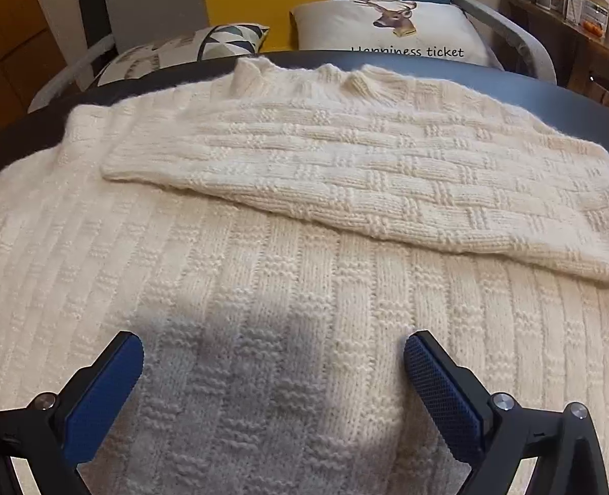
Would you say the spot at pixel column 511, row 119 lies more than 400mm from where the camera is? Nope
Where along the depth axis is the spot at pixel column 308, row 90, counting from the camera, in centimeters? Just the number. 24.4
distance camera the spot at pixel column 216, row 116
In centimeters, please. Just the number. 22.3
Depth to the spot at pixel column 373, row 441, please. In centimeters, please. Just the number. 10.4
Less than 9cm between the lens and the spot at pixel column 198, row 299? Nope
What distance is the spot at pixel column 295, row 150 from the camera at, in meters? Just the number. 0.195
